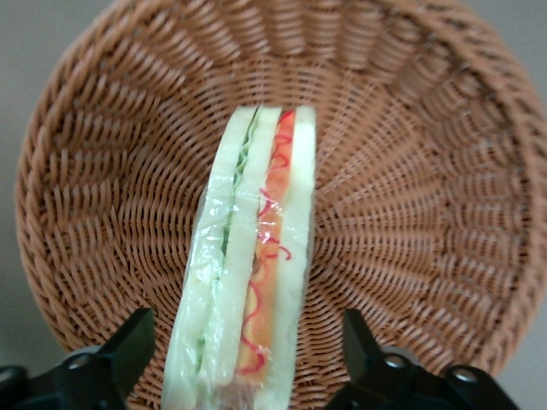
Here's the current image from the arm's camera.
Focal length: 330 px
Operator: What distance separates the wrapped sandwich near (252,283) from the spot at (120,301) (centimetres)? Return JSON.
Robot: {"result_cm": 13.7}
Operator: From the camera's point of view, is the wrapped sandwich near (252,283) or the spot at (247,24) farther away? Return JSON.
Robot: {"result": "spot at (247,24)"}
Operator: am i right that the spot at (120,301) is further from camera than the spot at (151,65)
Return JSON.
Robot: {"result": true}
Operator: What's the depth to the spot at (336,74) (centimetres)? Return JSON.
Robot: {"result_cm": 20.0}
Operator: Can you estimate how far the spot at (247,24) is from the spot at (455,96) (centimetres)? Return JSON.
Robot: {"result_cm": 11.8}
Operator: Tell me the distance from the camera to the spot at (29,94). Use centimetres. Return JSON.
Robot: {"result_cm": 21.6}
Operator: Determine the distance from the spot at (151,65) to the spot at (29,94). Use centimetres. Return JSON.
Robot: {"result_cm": 10.1}
